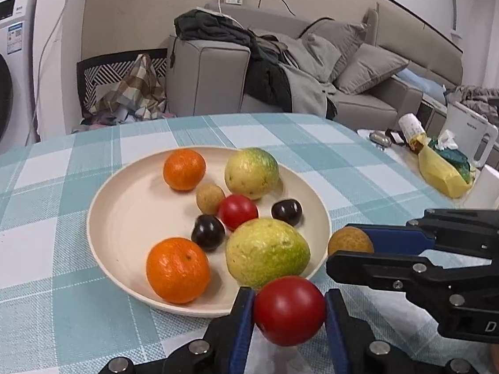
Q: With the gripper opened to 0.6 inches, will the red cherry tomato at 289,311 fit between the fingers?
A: nope
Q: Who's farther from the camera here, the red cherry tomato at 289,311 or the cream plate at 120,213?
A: The cream plate is further.
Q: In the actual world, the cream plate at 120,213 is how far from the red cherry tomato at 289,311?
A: roughly 18 centimeters
